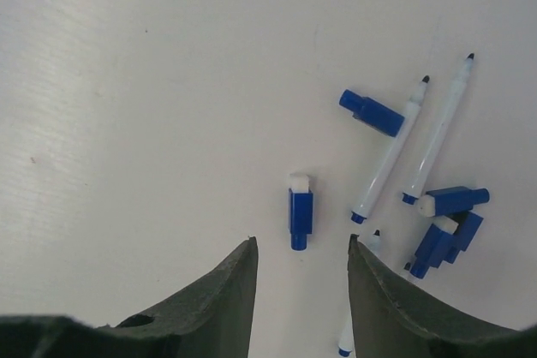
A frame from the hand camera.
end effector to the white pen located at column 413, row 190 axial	5.6 cm
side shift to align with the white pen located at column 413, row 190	right 6.2 cm
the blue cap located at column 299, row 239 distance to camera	20.4 cm
